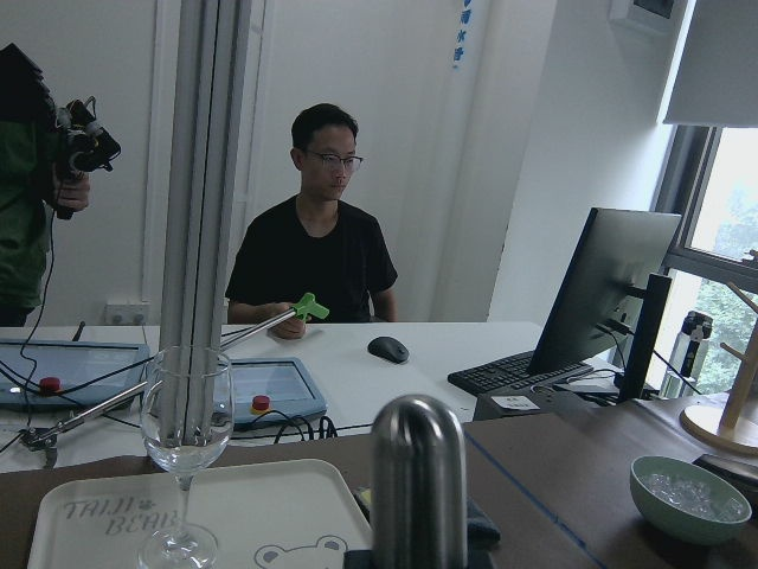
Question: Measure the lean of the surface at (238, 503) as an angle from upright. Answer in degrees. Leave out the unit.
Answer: 89

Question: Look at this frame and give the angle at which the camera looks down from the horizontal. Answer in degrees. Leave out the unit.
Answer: 14

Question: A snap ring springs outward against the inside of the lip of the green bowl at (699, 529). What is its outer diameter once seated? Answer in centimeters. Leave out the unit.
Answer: 12.5

